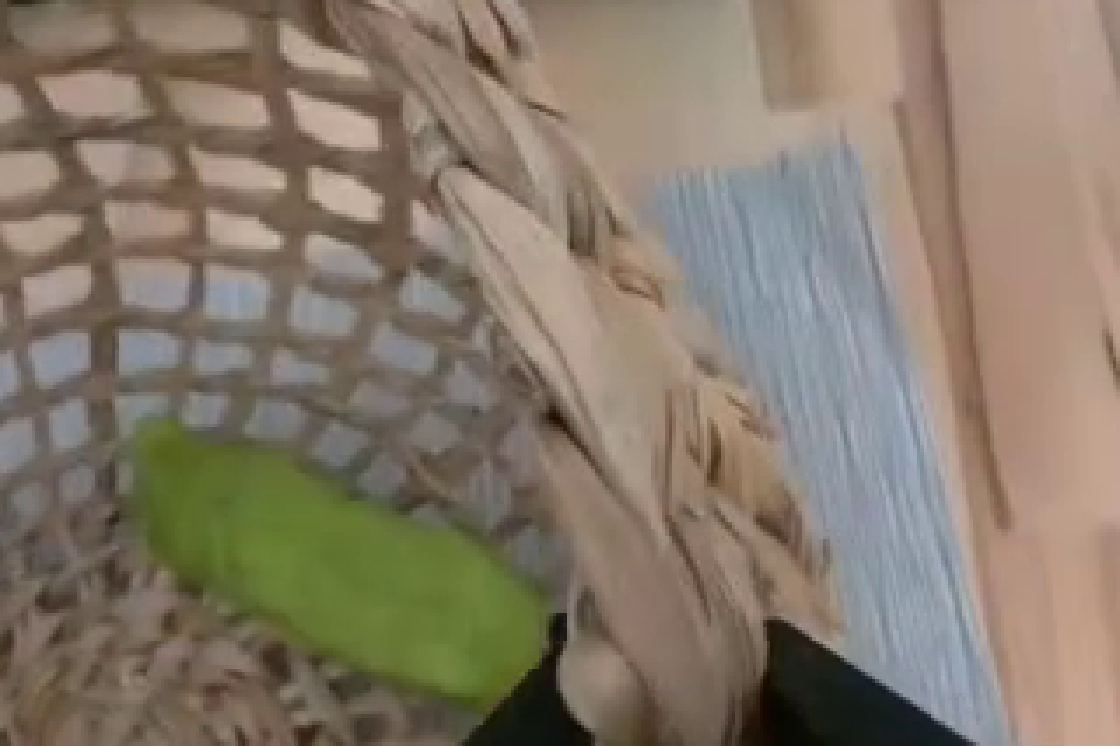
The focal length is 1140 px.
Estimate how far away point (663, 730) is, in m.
0.08
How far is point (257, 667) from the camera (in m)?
0.27
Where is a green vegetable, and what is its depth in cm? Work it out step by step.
Pixel: (334, 572)
Endpoints: (298, 647), (360, 502)
Size in the image = sqrt((360 - 298)**2 + (647 - 502)**2) = 158 px
Actual size ~ 3.7 cm
Depth = focal length * actual size / size in the image = 1140 * 3.7 / 158 = 26.7 cm
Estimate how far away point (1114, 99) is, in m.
0.37
